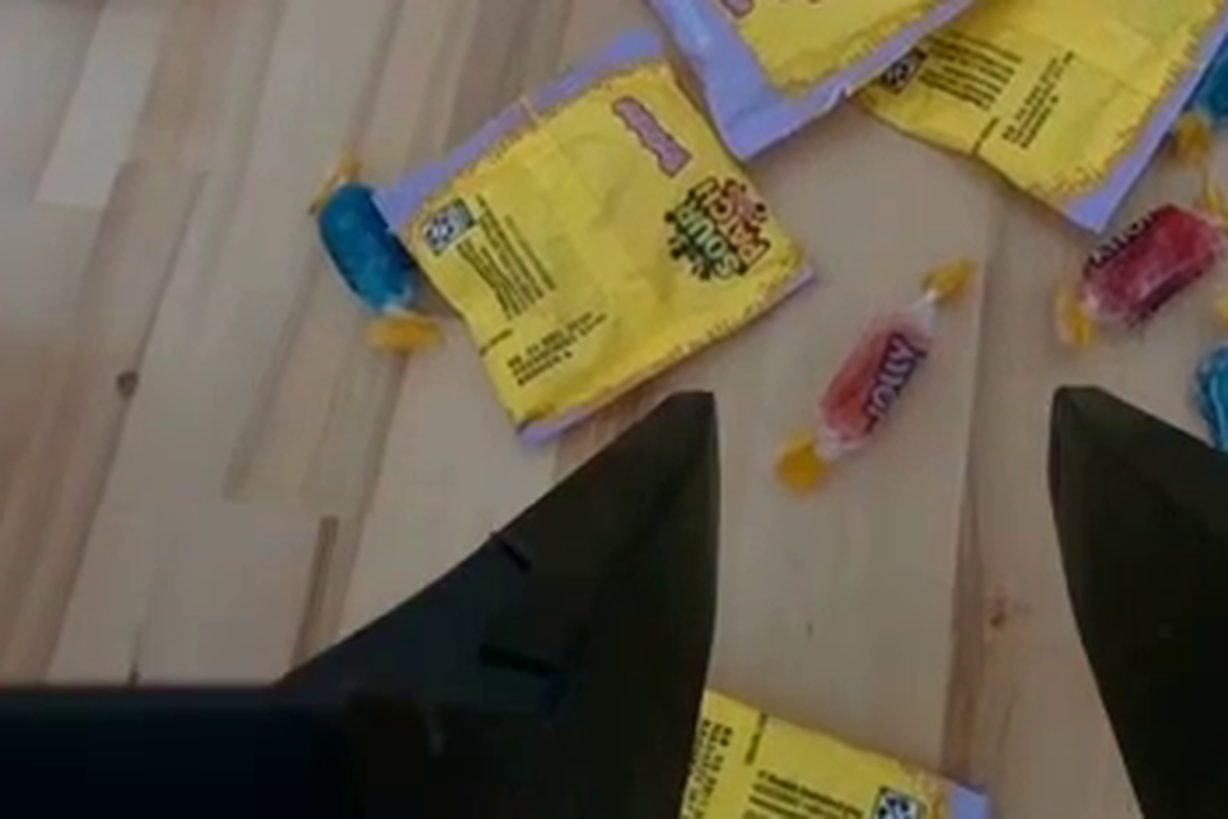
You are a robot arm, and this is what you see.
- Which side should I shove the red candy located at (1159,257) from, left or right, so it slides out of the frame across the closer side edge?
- left
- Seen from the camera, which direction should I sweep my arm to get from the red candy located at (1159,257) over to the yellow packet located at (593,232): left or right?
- left
